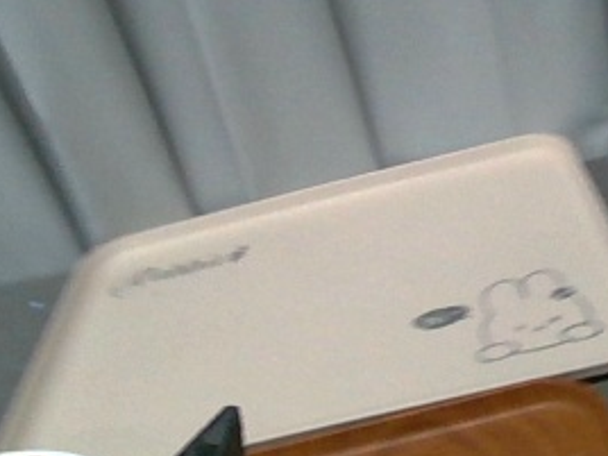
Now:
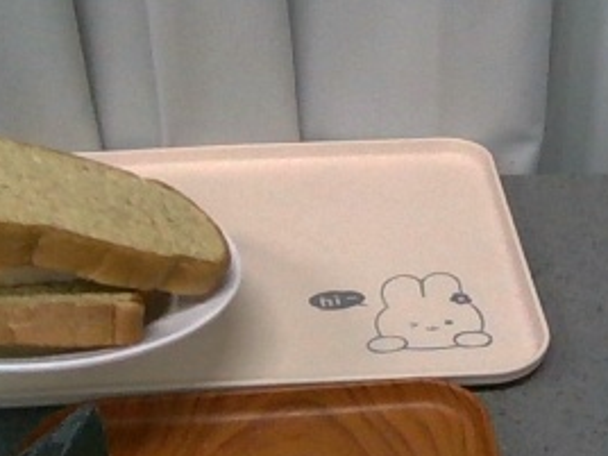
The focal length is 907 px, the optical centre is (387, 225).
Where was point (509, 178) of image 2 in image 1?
[592, 162]
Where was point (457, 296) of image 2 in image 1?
[558, 291]
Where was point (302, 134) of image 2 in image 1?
[381, 160]
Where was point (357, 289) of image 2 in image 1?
[458, 303]
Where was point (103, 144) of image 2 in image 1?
[195, 209]
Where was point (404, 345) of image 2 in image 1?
[514, 350]
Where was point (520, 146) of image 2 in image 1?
[597, 127]
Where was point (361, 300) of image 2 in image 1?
[464, 313]
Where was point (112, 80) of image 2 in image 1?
[191, 148]
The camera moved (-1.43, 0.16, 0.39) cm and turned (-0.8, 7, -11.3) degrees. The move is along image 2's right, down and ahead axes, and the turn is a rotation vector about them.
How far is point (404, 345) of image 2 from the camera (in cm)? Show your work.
Same point in image 1: (514, 350)
Lens distortion: small
Corrected for the turn = (514, 350) rotated by (0.8, -7, 11.3) degrees = (378, 348)
Disparity in x = 378 - 404 = -26 px
Pixels from centre = 378 - 387 = -9 px
Depth = (focal length × move right - pixels from centre × move ahead) / disparity = (907 × (-1.43) - (-9) × 0.39) / (-26) = (-1297.01 - (-3.51)) / (-26) = -1293.5 / (-26) = 49.8 cm
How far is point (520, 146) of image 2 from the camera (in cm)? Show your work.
Same point in image 1: (597, 127)
Lens distortion: small
Corrected for the turn = (597, 127) rotated by (0.8, -7, 11.3) degrees = (500, 148)
Disparity in x = 500 - 520 = -20 px
Pixels from centre = 500 - 387 = 113 px
Depth = (focal length × move right - pixels from centre × move ahead) / disparity = (907 × (-1.43) - 113 × 0.39) / (-20) = (-1297.01 - 44.07) / (-20) = -1341.08 / (-20) = 67.1 cm
